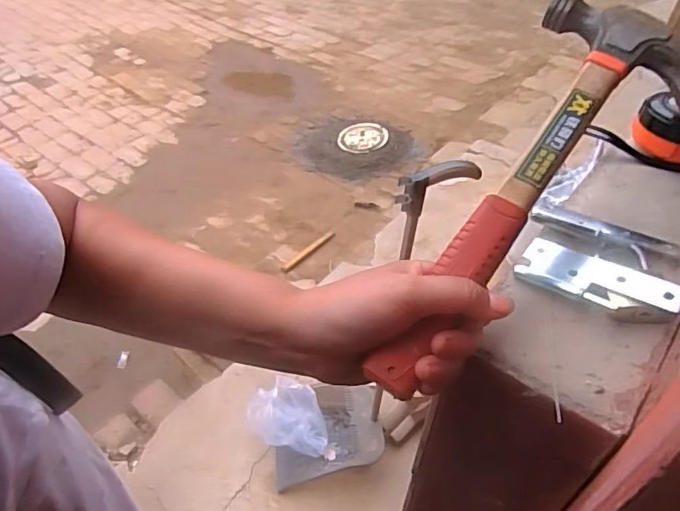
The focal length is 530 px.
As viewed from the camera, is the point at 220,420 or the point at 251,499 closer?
the point at 251,499

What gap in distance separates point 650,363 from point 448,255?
133 millimetres

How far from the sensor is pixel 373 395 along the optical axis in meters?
1.369

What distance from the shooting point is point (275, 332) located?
0.306m

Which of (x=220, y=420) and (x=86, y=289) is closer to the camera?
(x=86, y=289)

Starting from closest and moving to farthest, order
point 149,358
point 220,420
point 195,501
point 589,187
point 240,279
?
point 240,279, point 589,187, point 195,501, point 220,420, point 149,358

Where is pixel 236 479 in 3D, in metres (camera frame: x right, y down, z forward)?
(-0.258, 0.556, 1.276)

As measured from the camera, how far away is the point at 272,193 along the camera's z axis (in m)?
2.811

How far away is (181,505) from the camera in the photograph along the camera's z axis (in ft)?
4.068

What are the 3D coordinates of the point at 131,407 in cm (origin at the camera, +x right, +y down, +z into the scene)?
(-70.8, 51.6, 171.3)

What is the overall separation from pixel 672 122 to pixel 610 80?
5.71 inches

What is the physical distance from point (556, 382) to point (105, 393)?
1.762m

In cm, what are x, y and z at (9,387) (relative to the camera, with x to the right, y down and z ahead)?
(-30.4, 12.2, 45.6)

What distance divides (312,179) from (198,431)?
5.458ft

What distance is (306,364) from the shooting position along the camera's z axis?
312 mm

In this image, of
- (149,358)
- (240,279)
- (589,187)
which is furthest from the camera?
(149,358)

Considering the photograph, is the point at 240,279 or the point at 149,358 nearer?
the point at 240,279

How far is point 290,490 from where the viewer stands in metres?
1.278

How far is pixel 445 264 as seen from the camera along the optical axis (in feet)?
1.042

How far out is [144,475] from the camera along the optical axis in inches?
51.53

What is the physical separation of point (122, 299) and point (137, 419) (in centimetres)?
152.9

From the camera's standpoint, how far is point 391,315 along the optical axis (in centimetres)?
28.7

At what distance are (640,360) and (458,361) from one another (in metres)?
0.110
